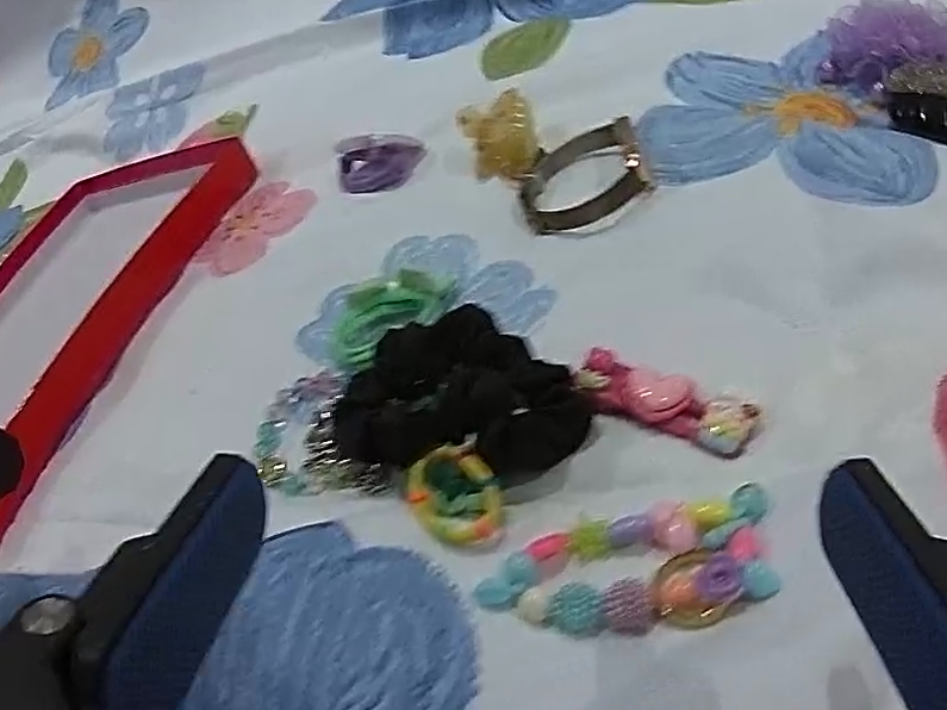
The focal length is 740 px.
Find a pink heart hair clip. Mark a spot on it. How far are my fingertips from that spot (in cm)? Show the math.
Where the fingertips would meet: at (544, 459), depth: about 12.9 cm
Pink heart hair clip: at (672, 405), depth: about 21.7 cm
Forward = object depth - fingertip depth = 21.7 - 12.9 = 8.8 cm
Right of the fingertips: about 4.0 cm
Down from the fingertips: about 0.8 cm
Straight-line distance = sqrt(forward^2 + right^2 + down^2) = sqrt(8.8^2 + 4.0^2 + 0.8^2) = 9.7 cm
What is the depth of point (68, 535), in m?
0.244
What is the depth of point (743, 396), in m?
0.219
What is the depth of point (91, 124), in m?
0.564
